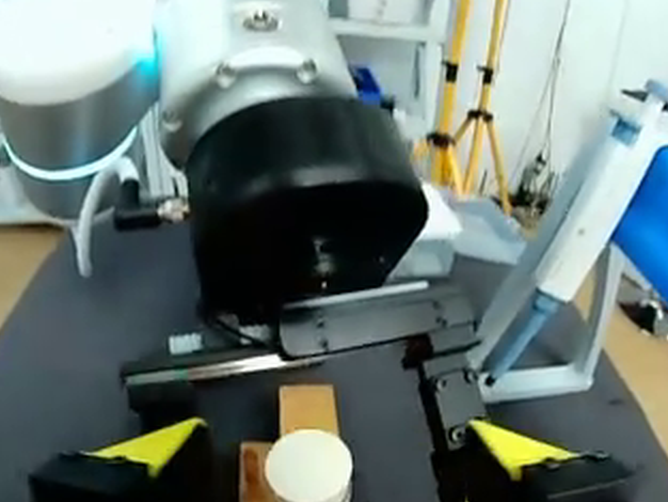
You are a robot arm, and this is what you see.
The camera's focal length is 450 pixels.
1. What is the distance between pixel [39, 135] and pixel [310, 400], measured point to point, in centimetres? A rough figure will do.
The distance is about 23 centimetres.
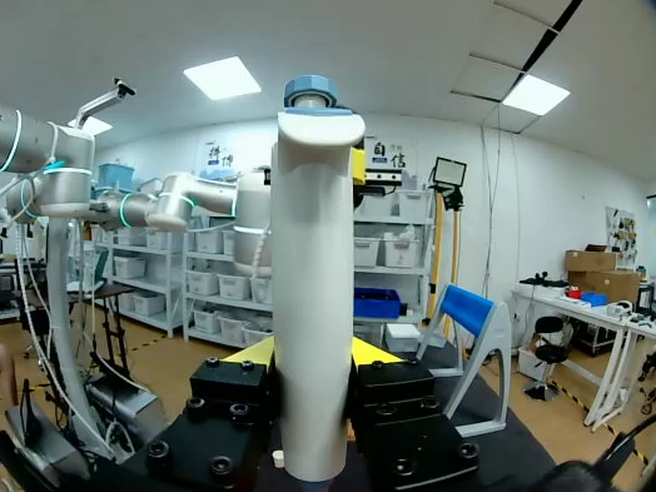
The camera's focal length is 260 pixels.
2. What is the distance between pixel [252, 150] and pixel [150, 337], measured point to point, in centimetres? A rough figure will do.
The distance is about 244 centimetres.
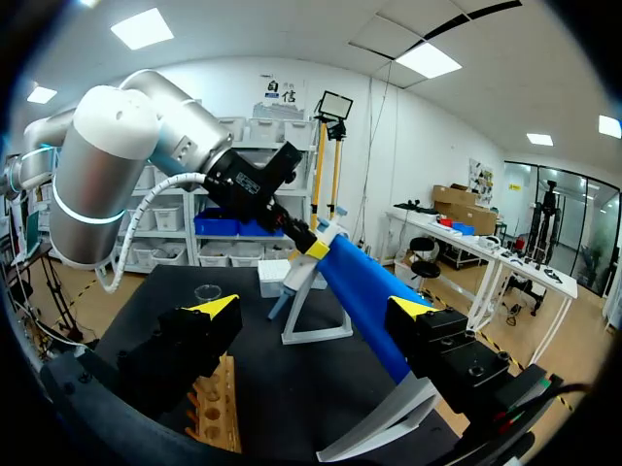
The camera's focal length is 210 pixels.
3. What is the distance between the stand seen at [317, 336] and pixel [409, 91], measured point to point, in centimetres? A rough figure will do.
The distance is about 341 centimetres.
